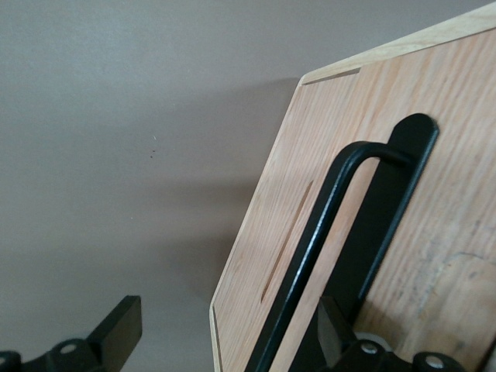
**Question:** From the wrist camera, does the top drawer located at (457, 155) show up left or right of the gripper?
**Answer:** Right.

